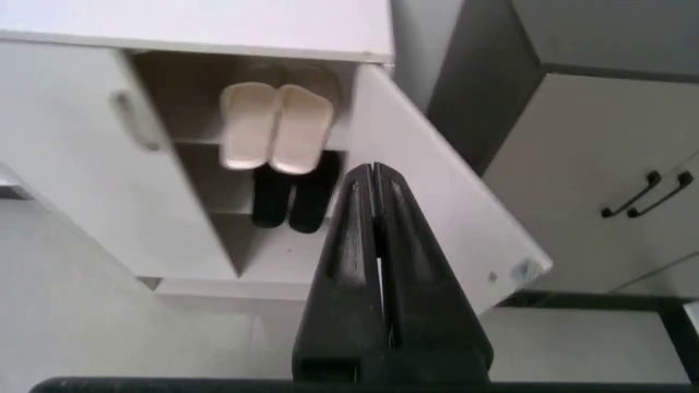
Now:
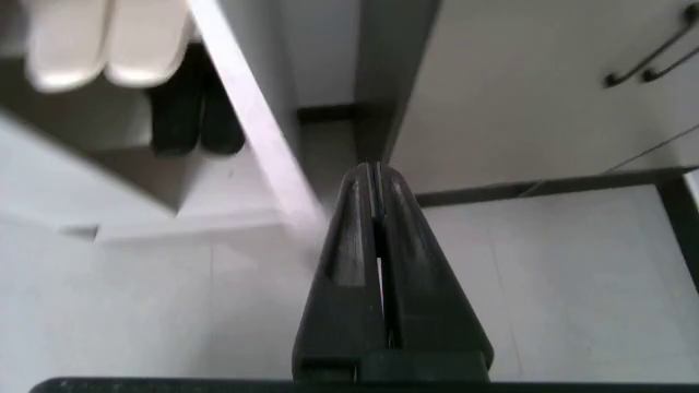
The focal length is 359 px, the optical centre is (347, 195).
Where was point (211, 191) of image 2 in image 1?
[269, 262]
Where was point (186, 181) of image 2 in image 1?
[250, 251]
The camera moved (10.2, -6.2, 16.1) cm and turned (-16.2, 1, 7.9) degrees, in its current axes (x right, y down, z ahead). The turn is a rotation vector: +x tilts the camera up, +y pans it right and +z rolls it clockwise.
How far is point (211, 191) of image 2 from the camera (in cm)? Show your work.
Match in image 1: (269, 262)
Lens distortion: small
With the camera's turn undone = (269, 262) rotated by (16.2, -1, -7.9) degrees = (267, 170)
Shift in x = 267 − 211 = 56 px
Pixels from centre = 267 − 347 = -80 px
Depth = (focal length × move right − pixels from centre × move ahead) / shift = (359 × 10.2 − (-80) × 16.1) / 56 = (3661.8 − (-1288)) / 56 = 4949.8 / 56 = 88.4 cm
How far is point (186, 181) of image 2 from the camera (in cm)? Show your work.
Match in image 1: (250, 251)
Lens distortion: small
With the camera's turn undone = (250, 251) rotated by (16.2, -1, -7.9) degrees = (246, 162)
Shift in x = 246 − 186 = 60 px
Pixels from centre = 246 − 347 = -101 px
Depth = (focal length × move right − pixels from centre × move ahead) / shift = (359 × 10.2 − (-101) × 16.1) / 60 = (3661.8 − (-1626.1)) / 60 = 5287.9 / 60 = 88.1 cm
